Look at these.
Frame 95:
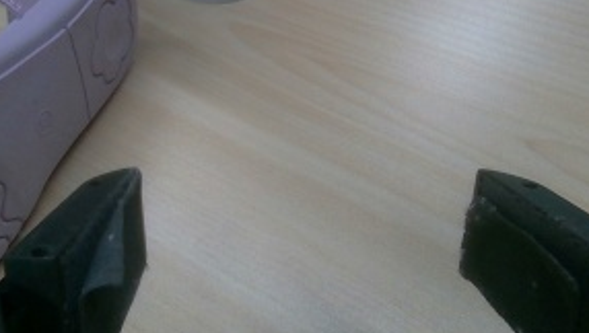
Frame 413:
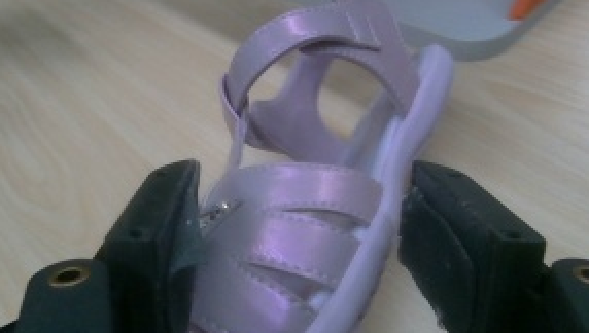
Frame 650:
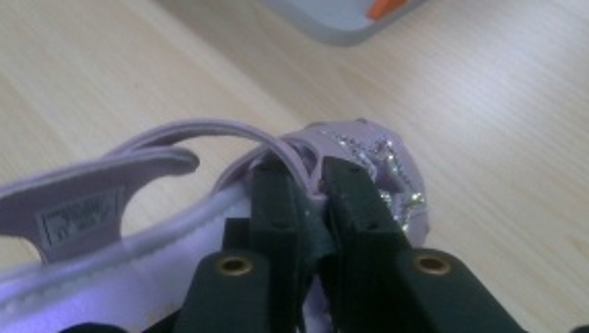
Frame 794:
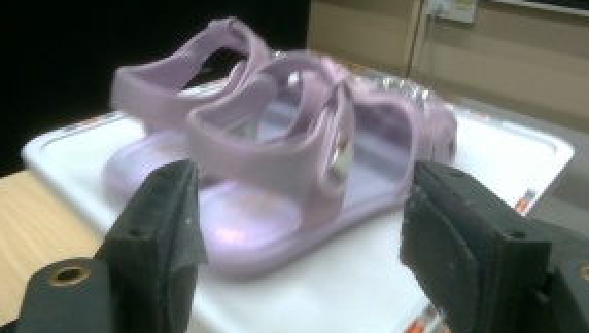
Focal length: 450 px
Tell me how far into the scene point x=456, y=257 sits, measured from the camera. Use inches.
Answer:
3.3 inches
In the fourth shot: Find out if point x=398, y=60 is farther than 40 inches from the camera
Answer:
Yep
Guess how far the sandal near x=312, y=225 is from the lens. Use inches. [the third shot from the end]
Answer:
3.5 inches
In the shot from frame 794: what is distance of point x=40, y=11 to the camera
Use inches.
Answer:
30.5 inches
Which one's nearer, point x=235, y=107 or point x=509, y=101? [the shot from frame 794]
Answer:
Point x=235, y=107
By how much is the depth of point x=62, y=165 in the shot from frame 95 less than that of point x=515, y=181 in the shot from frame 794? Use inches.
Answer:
3.4 inches
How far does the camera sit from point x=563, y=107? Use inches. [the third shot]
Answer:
11.1 inches
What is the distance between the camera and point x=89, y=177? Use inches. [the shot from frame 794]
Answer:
8.8 inches
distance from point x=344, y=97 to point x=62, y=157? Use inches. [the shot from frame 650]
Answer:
5.6 inches
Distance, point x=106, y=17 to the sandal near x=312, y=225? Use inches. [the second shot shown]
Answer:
12.7 inches
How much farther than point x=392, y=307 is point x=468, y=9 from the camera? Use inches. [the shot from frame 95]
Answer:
3.9 inches
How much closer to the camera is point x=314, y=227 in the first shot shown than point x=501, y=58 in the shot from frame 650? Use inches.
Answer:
5.7 inches
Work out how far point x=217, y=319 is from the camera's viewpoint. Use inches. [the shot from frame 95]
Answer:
5.3 inches
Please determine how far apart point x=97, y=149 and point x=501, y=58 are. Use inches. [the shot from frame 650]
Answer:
10.0 inches
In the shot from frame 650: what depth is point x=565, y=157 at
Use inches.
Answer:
10.0 inches
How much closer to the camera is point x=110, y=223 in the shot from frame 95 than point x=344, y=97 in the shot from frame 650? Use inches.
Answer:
6.5 inches
